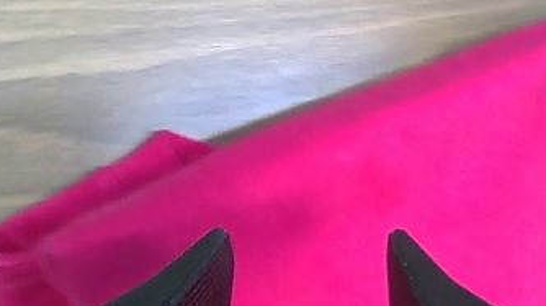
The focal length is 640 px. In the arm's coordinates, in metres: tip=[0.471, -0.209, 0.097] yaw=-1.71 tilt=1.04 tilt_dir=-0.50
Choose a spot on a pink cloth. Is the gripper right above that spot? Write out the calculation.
Pink cloth: pixel (486, 153)
Spot straight below the gripper: (205, 226)
Gap right in the picture ≈ 0.129 m
Gap up in the picture ≈ 0.028 m
Picture right, in the arm's axes = (cos(yaw), sin(yaw)) = (cos(-1.71), sin(-1.71)) = (-0.139, -0.990)
Picture up, in the arm's axes = (-sin(yaw), cos(yaw)) = (0.990, -0.139)
Move = gap right · picture right + gap up · picture up = 0.129 · (-0.139, -0.990) + 0.028 · (0.990, -0.139) = (0.010, -0.132) m
Target = tip + move = (0.471, -0.209) + (0.010, -0.132) = (0.481, -0.341) m
Distance to move = √(0.010² + (-0.132)²) = 0.132 m
Lined up (within 0.02 m)? 0.132 ≥ 0.02, so no
